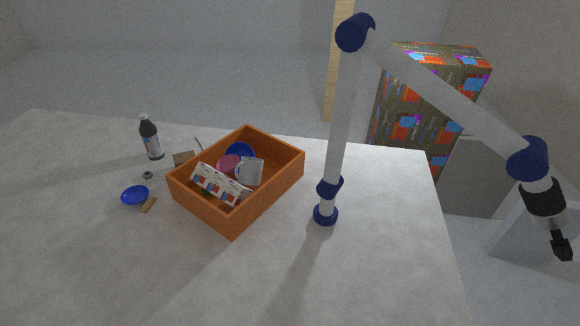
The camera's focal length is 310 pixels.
> Depth of the box seen at x=220, y=184 from the viewer?
approximately 39.3 in
> how far away is the mug seen at x=249, y=171 from the camera in this shot
approximately 40.9 in
> Could you estimate how far the bowl seen at x=227, y=163 is from the camera?
approximately 44.5 in
> What's the depth to the bottle seen at x=150, y=138?
approximately 47.1 in
> Say which is more distant from the camera: pixel x=307, y=154 or pixel x=283, y=279.
pixel x=307, y=154
> does pixel x=522, y=191 sit further than 60 in away from the lens
no
> What's the distance from my viewpoint to pixel x=279, y=150?
approximately 48.0 in
> Which sits further from the lens, pixel x=134, y=167 or pixel x=364, y=231?
pixel x=134, y=167
